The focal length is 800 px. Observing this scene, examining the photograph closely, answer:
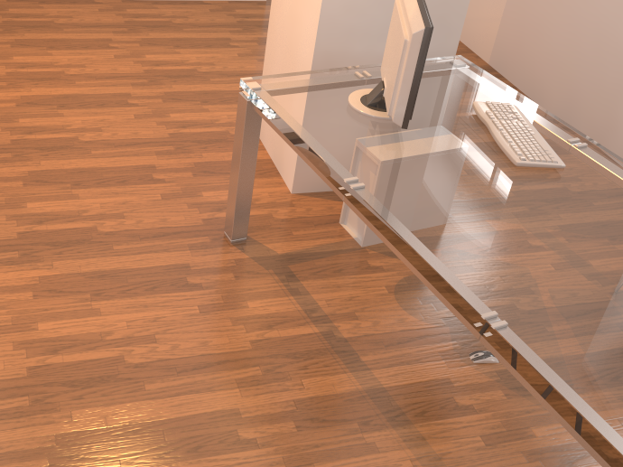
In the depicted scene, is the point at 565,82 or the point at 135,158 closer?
the point at 135,158

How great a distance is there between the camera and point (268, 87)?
10.0 feet

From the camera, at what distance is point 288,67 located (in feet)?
12.4

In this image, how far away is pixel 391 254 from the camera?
358 cm

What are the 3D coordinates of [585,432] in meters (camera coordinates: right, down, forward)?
(0.61, 0.45, 1.87)

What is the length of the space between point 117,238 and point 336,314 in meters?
0.99

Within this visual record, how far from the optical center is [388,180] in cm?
261

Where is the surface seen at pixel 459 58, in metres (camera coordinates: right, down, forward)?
(0.65, -0.77, 3.57)

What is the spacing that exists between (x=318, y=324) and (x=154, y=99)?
6.47 ft

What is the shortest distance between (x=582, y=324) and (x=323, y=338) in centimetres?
114

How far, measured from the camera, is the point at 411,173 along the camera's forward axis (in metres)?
2.66

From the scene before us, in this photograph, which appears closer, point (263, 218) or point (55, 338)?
point (55, 338)

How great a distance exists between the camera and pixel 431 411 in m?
2.84

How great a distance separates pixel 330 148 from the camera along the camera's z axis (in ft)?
8.94

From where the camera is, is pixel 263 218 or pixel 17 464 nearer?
pixel 17 464

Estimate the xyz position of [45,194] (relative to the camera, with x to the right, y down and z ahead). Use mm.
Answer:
(-1206, -175, 3553)

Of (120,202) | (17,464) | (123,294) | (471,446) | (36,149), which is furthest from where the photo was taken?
(36,149)

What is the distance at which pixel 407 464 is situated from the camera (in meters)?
2.63

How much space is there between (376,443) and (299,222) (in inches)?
49.9

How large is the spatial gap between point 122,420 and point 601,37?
3444 millimetres

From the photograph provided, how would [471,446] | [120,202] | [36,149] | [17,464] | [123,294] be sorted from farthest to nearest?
[36,149] > [120,202] > [123,294] > [471,446] > [17,464]

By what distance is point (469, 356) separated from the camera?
310 cm

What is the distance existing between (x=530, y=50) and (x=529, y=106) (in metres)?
2.10
